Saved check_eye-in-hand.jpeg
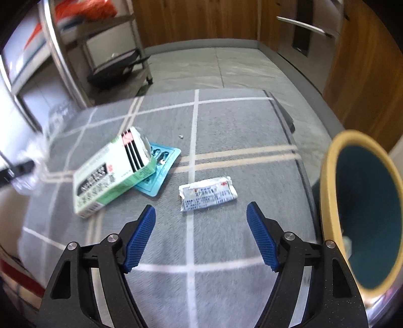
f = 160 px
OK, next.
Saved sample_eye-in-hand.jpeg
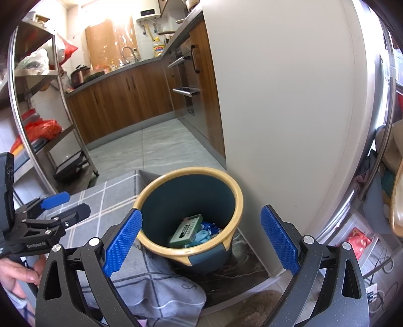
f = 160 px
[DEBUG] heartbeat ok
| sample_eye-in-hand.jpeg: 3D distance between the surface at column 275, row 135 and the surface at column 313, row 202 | 0.113 m |
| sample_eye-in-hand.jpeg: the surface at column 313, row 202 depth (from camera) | 0.167 m |
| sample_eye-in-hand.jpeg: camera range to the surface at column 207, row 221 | 0.497 m |
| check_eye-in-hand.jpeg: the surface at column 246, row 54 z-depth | 1.020 m |
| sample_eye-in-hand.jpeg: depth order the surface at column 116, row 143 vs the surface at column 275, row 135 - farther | the surface at column 116, row 143 |
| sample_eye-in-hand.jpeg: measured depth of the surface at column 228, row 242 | 0.247 m |
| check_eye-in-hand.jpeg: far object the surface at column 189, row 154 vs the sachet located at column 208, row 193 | the surface at column 189, row 154 |
